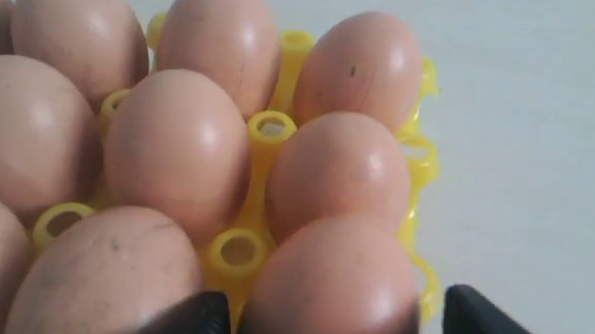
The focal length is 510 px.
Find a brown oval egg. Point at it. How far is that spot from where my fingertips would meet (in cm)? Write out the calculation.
Where the fingertips would meet: pixel (334, 328), depth ≈ 12.0 cm
Brown oval egg: pixel (219, 34), depth ≈ 15.9 cm
Forward = object depth − fingertip depth = 15.9 − 12.0 = 3.9 cm
Right of the fingertips ≈ -3.5 cm
Down from the fingertips ≈ -8.1 cm
Straight-line distance = √(forward² + right² + down²) = √(3.9² + (-3.5)² + (-8.1)²) = 9.6 cm
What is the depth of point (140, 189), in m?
0.131
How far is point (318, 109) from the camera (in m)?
0.169
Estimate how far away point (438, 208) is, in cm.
21.1
